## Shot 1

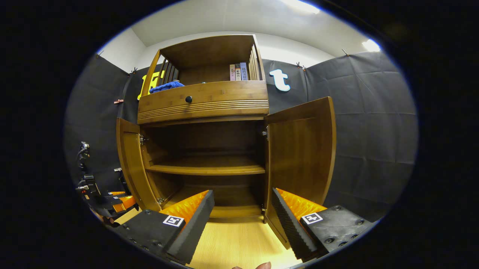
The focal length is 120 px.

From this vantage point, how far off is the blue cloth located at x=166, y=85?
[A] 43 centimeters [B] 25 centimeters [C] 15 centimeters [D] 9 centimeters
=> A
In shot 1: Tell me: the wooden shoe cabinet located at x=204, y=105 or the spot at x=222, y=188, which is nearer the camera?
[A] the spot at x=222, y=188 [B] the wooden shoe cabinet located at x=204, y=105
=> B
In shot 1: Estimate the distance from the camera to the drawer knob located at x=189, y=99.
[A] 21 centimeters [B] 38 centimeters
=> B
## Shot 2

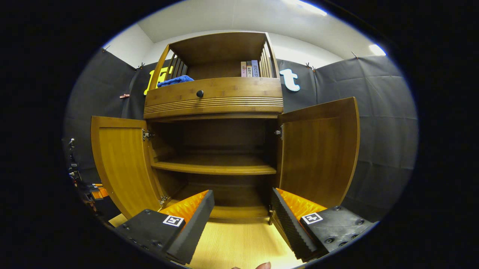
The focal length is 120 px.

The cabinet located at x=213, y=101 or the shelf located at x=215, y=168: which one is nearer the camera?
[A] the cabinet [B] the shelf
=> A
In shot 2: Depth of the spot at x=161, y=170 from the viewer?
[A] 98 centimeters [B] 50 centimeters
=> B
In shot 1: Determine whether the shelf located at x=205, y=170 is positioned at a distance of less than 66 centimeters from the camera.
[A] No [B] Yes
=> B
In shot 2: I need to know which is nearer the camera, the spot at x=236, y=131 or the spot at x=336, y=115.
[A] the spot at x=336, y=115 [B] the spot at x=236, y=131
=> A
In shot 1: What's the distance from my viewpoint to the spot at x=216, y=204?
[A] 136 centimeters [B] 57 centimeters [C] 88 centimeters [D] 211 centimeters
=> B
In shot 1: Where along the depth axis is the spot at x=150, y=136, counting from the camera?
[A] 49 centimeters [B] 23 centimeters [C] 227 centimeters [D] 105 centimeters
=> A
